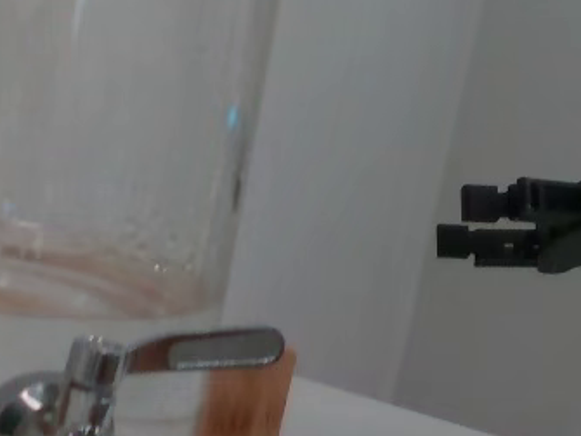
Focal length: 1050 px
What distance is there between the surface at [214, 388] and the surface at [118, 226] in inches? 3.5 inches
So how far away from us is the surface at [214, 388] in this picture in inches? 14.5 inches
What's the range from the camera to the surface at [498, 148] in inches? 52.9 inches
Range to the surface at [118, 226] in inches? 11.9 inches
Please tell me the depth of the surface at [417, 313] as seen from the camera. (in inches) 55.7 inches
So which is further, the surface at [269, 416] or the surface at [375, 315]? The surface at [375, 315]
